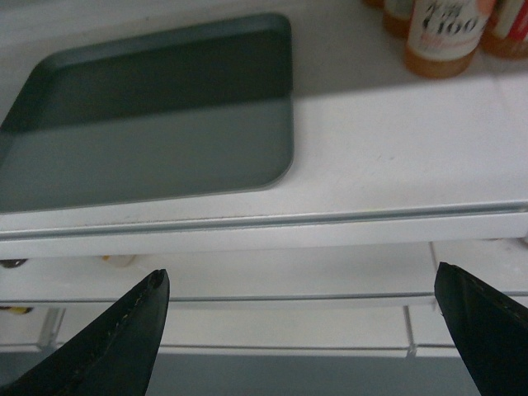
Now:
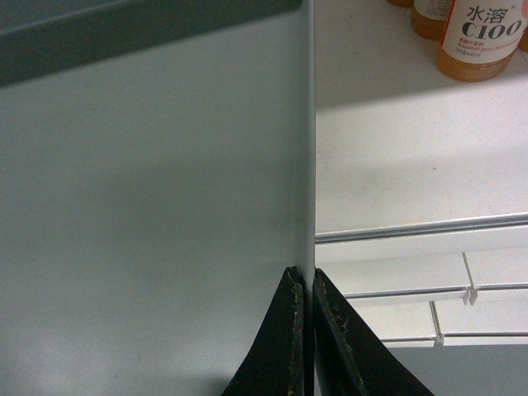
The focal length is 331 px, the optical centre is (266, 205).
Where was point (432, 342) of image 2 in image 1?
[405, 352]
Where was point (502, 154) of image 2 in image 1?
[458, 147]
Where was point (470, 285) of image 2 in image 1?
hidden
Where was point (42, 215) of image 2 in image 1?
out of view
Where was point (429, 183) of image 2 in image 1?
[385, 172]
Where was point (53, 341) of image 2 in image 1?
out of view
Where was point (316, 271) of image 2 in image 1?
on the gripper
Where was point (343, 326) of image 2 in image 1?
on the gripper
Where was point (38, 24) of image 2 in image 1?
out of view
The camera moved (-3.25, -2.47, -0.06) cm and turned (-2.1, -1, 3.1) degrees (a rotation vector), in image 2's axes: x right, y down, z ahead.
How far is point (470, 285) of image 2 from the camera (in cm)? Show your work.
In image 1: hidden, so can't triangulate
Estimated depth ≈ 48.9 cm
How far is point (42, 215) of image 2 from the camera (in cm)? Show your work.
In image 1: out of view, so can't triangulate
Estimated depth ≈ 13.9 cm
